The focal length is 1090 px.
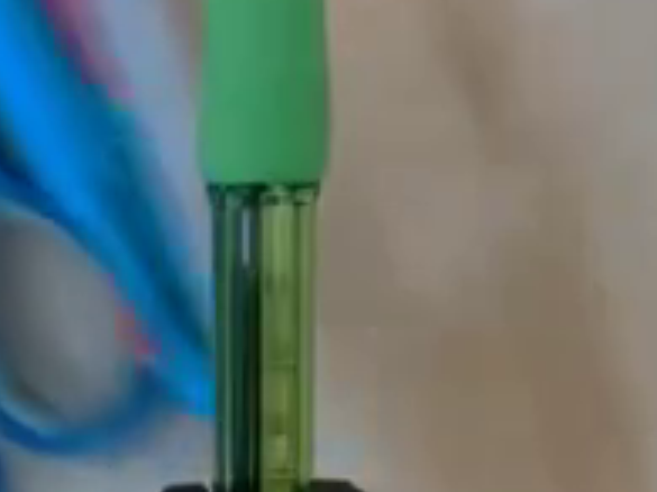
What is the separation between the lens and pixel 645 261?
150 mm

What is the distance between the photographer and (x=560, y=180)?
153 mm

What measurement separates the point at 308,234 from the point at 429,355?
0.068 meters

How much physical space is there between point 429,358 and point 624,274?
29 millimetres

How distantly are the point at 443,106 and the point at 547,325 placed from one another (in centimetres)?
3.3

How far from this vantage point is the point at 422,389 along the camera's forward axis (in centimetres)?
16.1

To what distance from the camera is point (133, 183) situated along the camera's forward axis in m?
0.156

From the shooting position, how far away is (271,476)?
0.302 ft

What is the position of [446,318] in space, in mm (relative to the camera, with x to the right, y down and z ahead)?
(16, 11, 159)

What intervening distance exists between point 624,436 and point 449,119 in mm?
49

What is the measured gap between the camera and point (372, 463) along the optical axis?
0.164m

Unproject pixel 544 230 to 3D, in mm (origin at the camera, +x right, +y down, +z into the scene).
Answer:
(28, -2, 154)

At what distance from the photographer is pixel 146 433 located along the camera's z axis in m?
0.162

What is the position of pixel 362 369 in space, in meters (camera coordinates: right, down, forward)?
(0.005, 0.018, 0.164)

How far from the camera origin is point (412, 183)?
0.159 meters

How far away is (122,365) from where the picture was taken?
166mm
